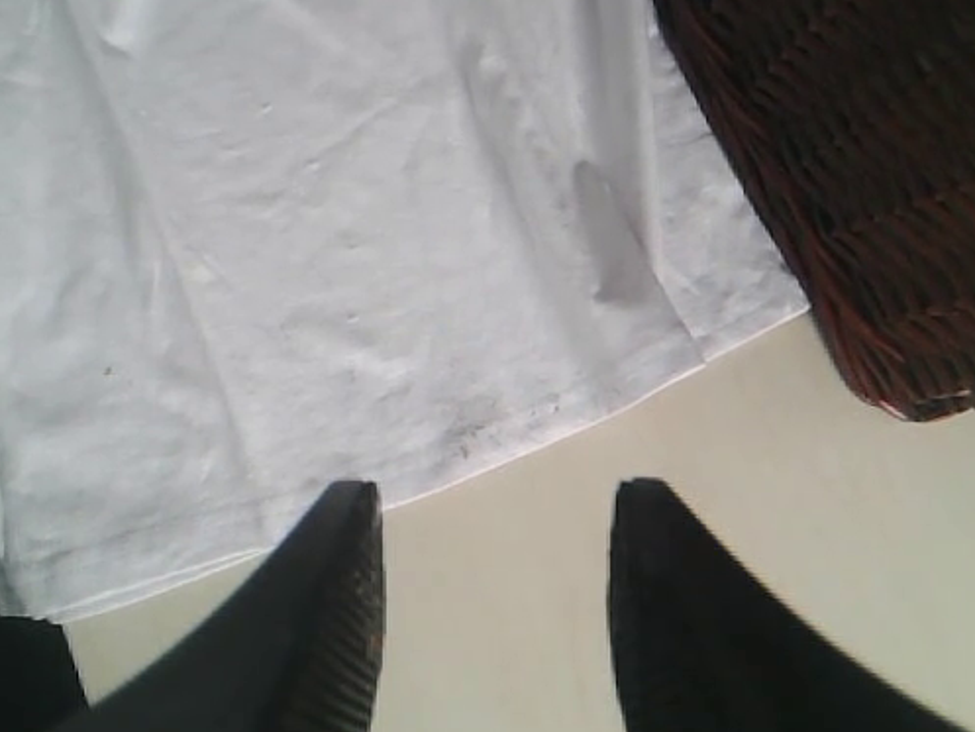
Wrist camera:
What distance along the pointing axis separates the jaws from the white T-shirt at [316, 185]?
A. 621 millimeters B. 1179 millimeters C. 2238 millimeters D. 327 millimeters

D

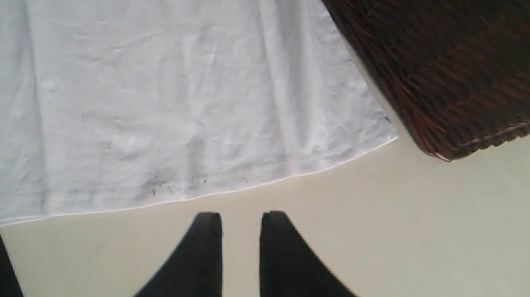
What distance along the pointing axis separates the jaws from the hem at [221, 190]?
A. 444 millimeters B. 274 millimeters

B

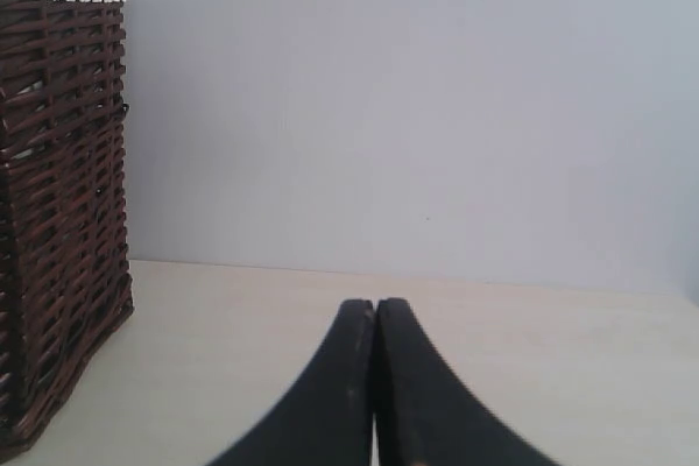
What distance along the pointing axis separates the jaws from the basket at [53, 205]?
A. 270 millimeters B. 136 millimeters C. 536 millimeters

A

